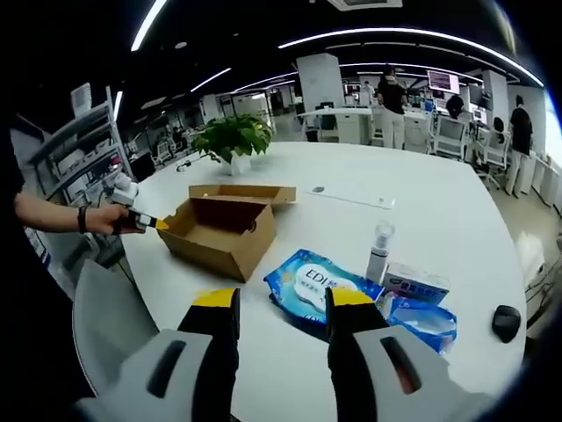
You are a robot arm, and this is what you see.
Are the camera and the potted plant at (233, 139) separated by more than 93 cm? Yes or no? No.
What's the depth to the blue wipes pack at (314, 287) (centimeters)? About 27.3 cm.
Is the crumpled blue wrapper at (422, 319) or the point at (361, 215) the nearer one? The crumpled blue wrapper at (422, 319).
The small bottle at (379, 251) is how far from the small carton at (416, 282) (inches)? About 3.2 in.
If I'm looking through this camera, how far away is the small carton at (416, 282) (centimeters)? About 20.4 cm.
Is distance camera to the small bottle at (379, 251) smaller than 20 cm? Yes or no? No.
